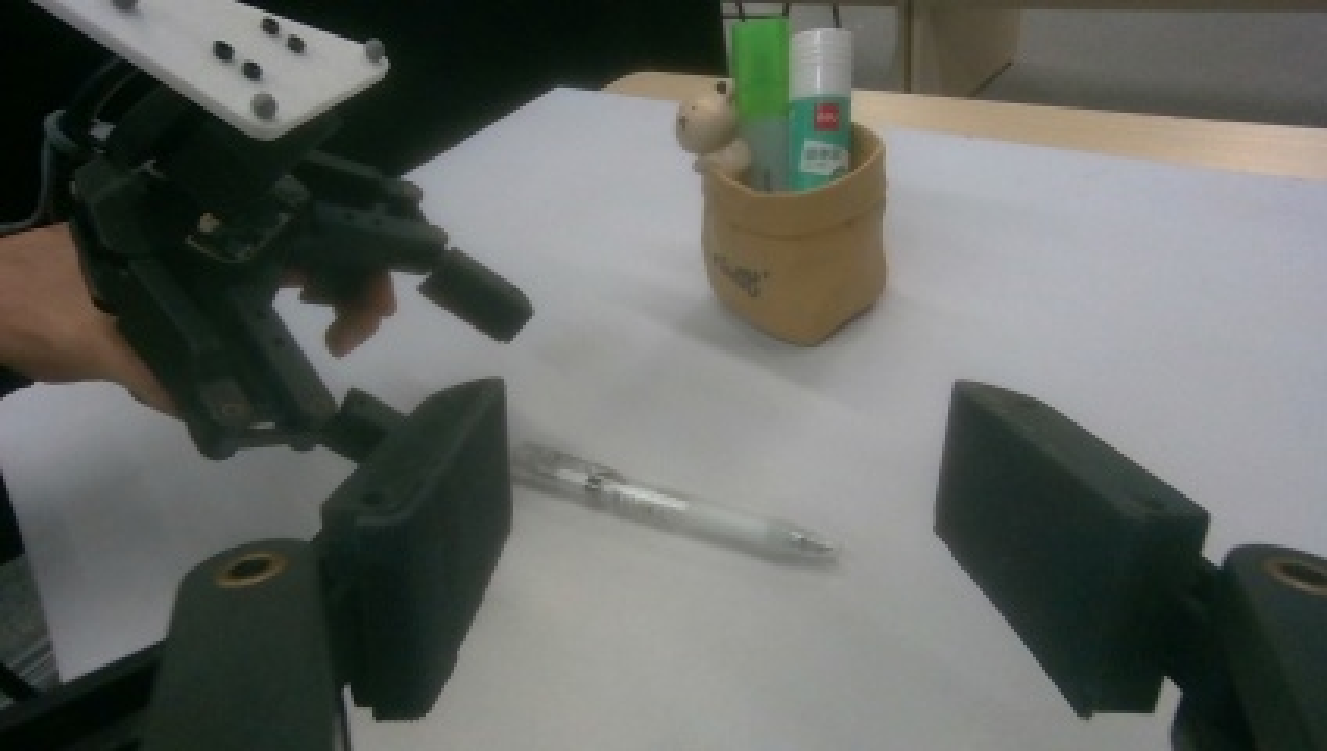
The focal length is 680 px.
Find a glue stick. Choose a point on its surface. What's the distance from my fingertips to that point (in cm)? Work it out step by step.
Where the fingertips would meet: pixel (715, 428), depth ≈ 11.2 cm
Glue stick: pixel (821, 45), depth ≈ 26.7 cm
Forward = object depth − fingertip depth = 26.7 − 11.2 = 15.5 cm
Right of the fingertips ≈ 5.4 cm
Down from the fingertips ≈ -14.0 cm
Straight-line distance = √(forward² + right² + down²) = √(15.5² + 5.4² + (-14.0)²) = 21.6 cm
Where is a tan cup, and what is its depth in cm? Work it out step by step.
Location: (793, 242)
Edge pixels: (702, 234), (881, 234)
Apparent size = 881 − 702 = 179 px
True size ≈ 7.7 cm
Distance from the camera = focal length × true size ÷ apparent size = 680 × 7.7 ÷ 179 = 29.3 cm
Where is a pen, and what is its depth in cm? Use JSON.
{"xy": [549, 470], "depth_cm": 27.5}
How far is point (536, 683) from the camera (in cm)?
21.6
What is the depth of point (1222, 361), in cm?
25.0
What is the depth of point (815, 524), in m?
0.237
